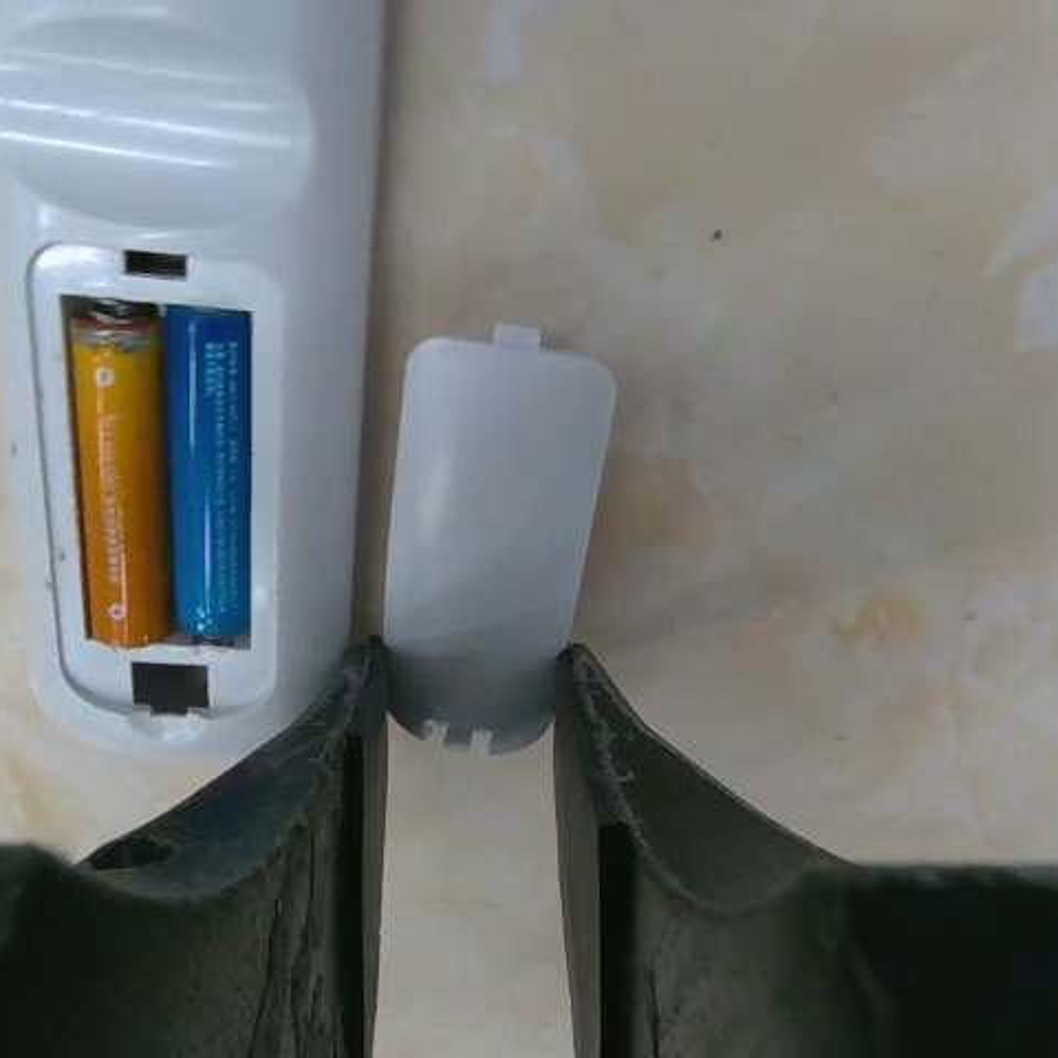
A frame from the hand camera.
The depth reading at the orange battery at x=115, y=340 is 0.107 m.
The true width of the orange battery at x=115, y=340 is 0.010 m.
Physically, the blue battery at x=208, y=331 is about 0.042 m in length.
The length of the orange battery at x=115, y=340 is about 0.043 m.
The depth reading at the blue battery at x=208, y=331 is 0.109 m.
